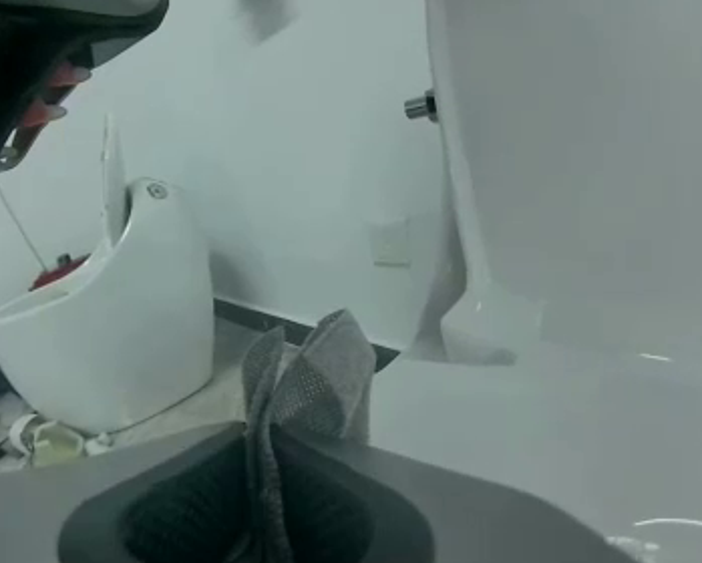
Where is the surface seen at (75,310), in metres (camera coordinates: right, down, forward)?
(-0.608, 0.074, 0.504)

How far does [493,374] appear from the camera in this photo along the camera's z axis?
146mm

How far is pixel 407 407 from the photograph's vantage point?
0.437ft

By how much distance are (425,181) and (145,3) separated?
557mm

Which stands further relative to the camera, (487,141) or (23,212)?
(23,212)

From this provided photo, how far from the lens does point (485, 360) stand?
0.166 meters

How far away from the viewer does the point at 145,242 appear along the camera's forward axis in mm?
613

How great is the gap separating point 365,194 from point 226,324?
856 millimetres

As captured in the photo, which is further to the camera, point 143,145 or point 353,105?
point 143,145

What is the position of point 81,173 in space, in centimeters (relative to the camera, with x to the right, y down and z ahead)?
(-122.2, -51.8, 101.0)

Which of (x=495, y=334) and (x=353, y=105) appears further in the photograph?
(x=353, y=105)

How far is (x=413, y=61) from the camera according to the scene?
0.493m

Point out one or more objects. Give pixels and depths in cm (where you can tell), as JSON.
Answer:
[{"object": "lid", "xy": [672, 61]}, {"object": "cloth", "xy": [304, 387], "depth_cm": 10.8}]

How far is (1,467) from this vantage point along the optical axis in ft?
1.444

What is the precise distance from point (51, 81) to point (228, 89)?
0.844 metres

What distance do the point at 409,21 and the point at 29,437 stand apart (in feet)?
4.420

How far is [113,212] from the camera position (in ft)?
1.854

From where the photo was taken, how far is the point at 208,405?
2.665 ft
